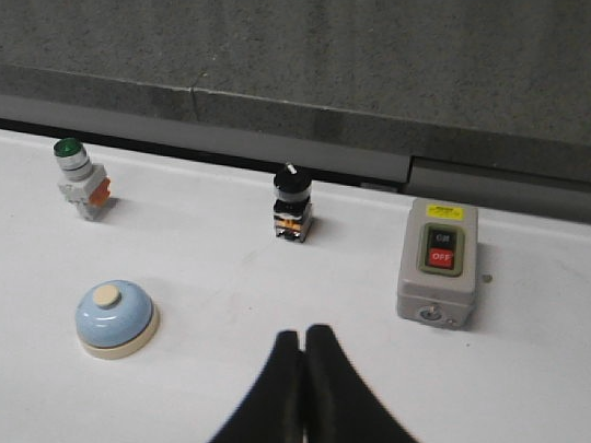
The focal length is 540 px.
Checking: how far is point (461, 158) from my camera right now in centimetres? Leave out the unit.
49.9
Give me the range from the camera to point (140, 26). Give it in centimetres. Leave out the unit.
62.8
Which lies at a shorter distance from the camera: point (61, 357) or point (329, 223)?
point (61, 357)
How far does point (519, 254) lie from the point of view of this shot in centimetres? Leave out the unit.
49.9
